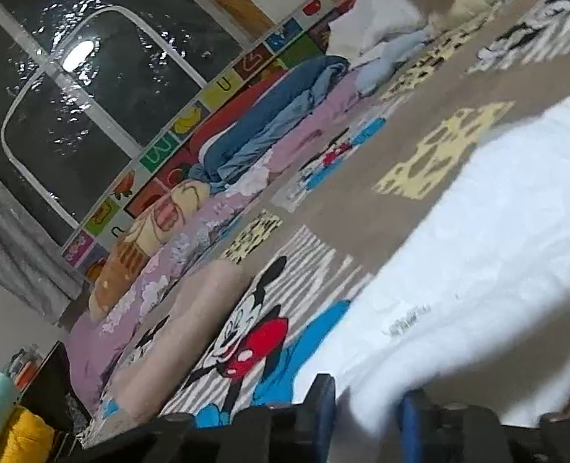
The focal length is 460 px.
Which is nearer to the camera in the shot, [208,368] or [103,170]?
[208,368]

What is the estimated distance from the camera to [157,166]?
183.4 centimetres

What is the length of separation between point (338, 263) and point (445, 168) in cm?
13.1

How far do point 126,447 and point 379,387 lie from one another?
74 millimetres

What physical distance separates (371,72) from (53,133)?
137.5 centimetres

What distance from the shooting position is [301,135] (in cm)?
138.0

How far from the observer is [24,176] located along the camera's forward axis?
1781mm

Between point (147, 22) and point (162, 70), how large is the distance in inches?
9.80

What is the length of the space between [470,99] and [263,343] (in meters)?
0.360

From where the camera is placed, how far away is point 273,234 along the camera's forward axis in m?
0.763

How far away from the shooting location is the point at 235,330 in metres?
0.525

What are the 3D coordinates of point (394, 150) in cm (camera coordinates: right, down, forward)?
(13.6, -10.4, 56.7)

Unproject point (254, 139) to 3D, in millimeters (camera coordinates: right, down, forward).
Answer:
(-99, -288, 1426)

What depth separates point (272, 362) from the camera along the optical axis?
1.181 ft

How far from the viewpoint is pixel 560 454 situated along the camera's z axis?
0.064 meters

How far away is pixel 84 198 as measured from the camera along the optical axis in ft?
6.054

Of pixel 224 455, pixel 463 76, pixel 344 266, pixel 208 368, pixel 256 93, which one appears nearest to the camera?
pixel 224 455

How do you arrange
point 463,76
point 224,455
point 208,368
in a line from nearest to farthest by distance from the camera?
point 224,455, point 208,368, point 463,76

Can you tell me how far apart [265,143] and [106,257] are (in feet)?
2.926

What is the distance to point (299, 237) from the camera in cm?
59.0

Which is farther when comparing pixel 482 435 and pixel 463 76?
pixel 463 76

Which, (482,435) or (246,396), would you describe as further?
(246,396)

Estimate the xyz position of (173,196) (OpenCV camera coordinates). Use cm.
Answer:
(-37.5, -12.0, 151.2)
